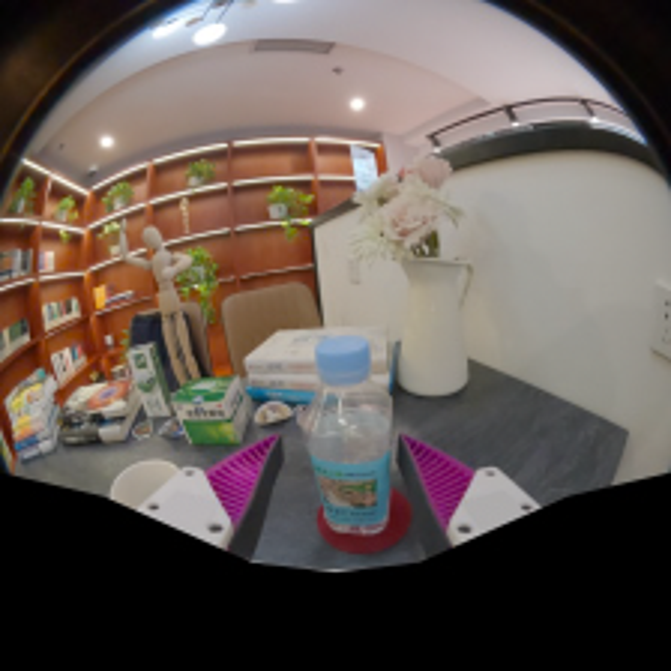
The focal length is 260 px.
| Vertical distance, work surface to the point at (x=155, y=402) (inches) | 1.3 |
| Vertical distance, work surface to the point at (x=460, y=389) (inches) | 0.0 |
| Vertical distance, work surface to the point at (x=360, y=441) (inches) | 5.2 |
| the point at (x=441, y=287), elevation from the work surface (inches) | 6.6 |
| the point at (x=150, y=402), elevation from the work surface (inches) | 1.4 |
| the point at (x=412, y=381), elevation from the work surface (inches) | 1.0 |
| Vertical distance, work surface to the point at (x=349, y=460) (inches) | 4.7 |
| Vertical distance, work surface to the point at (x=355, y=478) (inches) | 4.0 |
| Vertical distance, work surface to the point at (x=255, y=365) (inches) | 2.7 |
